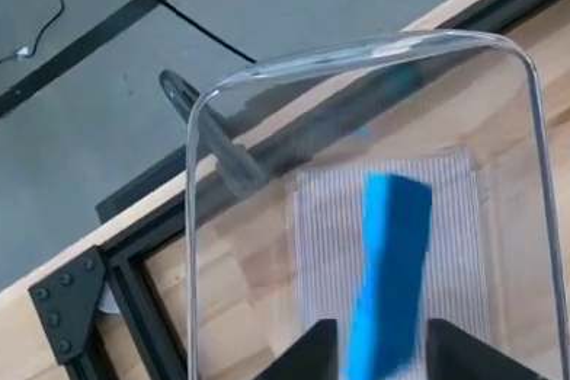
> What lateral correction lines the TCP up with the black frame rail located at (108, 264)? Round it. Write numbers in words.
seventeen centimetres left
> How far ahead of the fingertips is the black frame rail located at (108, 264), measured along the gripper's pointing direction? Round it. Write numbers in words.
twenty centimetres
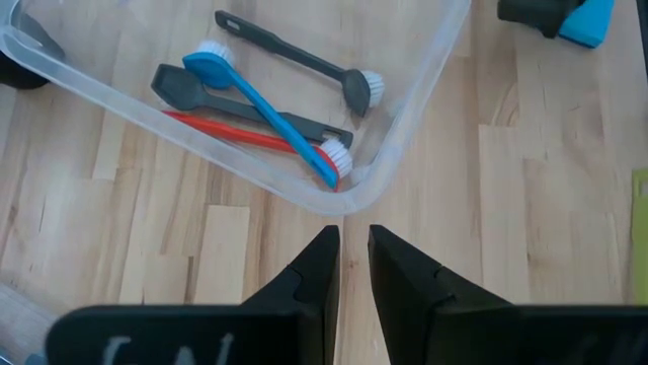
> What lateral correction lines the TCP up with the blue brush located at (210, 62)? Round it. Write numbers in words.
twelve centimetres left
> How far ahead of the fingertips is the blue brush located at (210, 62), measured along the gripper's pointing direction? Round it. Write numbers in words.
twenty-four centimetres
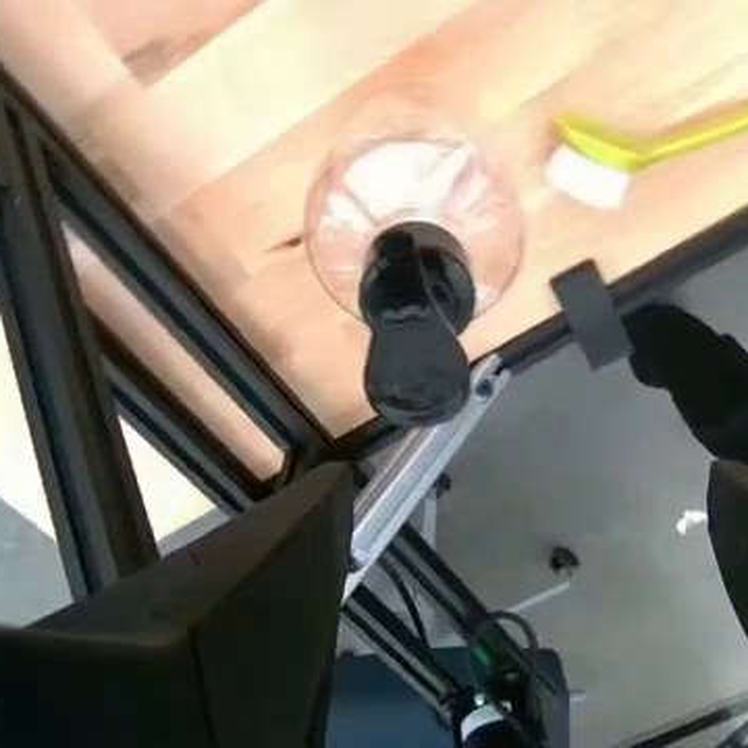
> What lateral correction lines the TCP up with the bottle? Round it. Write numbers in words.
three centimetres left
> How far ahead of the fingertips is the bottle, measured along the gripper's pointing direction? Round it. Write numbers in words.
eleven centimetres
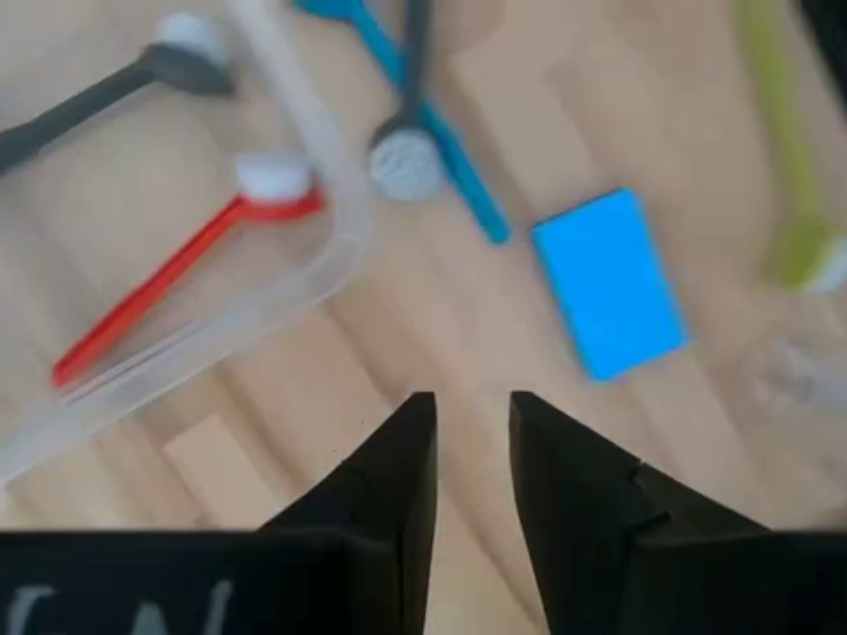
> What lateral correction lines the TCP up with the grey brush handle located at (18, 143)? Round it. Write numbers in words.
twenty-four centimetres left
> How far ahead of the fingertips is the blue sponge, measured along the gripper's pointing direction? Round it. Write numbers in words.
twenty-four centimetres
